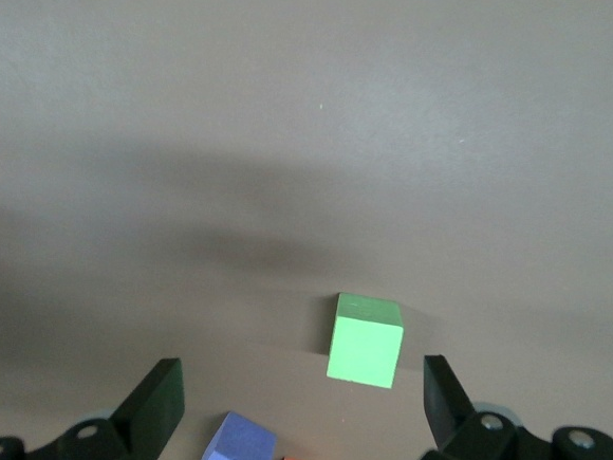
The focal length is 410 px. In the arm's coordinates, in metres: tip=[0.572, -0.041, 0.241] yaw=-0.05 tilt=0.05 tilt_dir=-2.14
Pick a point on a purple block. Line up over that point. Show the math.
Purple block: pixel (240, 442)
Spot straight below the gripper: (323, 235)
Offset right in the picture ≈ -0.085 m
Offset up in the picture ≈ -0.203 m
Picture right, in the arm's axes = (cos(yaw), sin(yaw)) = (cos(-0.05), sin(-0.05)) = (0.999, -0.050)
Picture up, in the arm's axes = (-sin(yaw), cos(yaw)) = (0.050, 0.999)
Move = offset right × picture right + offset up × picture up = -0.085 × (0.999, -0.050) + (-0.203) × (0.050, 0.999) = (-0.095, -0.199) m
Target = tip + move = (0.572, -0.041) + (-0.095, -0.199) = (0.477, -0.240) m
Length of the move = √((-0.095)² + (-0.199)²) = 0.221 m
Lined up before moving (within 0.02 m)? 0.221 ≥ 0.02, so no
